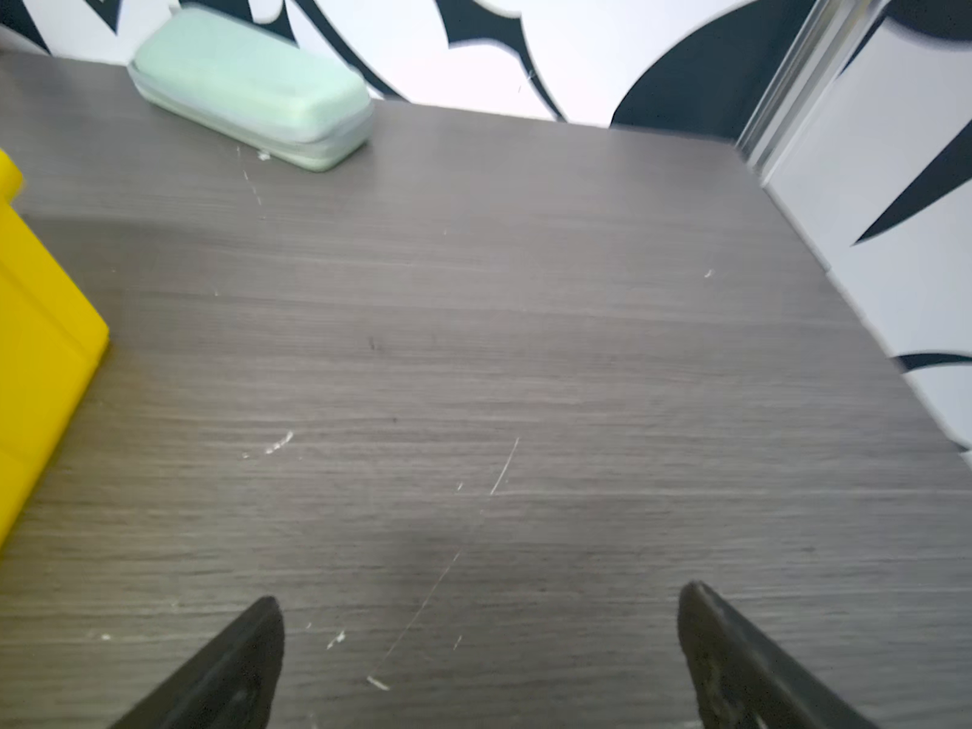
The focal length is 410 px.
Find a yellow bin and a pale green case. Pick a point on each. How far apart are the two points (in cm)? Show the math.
Yellow bin: at (17, 335), depth ~ 13.5 cm
Pale green case: at (280, 97), depth ~ 24.1 cm
Gap in the image plane ~ 14.2 cm
Depth gap = 24.1 - 13.5 = 10.6 cm
Straight-line distance = sqrt(gap in the image plane**2 + depth gap**2) = sqrt(14.2**2 + 10.6**2) = 17.7 cm
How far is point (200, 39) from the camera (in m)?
0.268
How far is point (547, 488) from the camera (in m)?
0.164
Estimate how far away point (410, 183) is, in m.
0.279
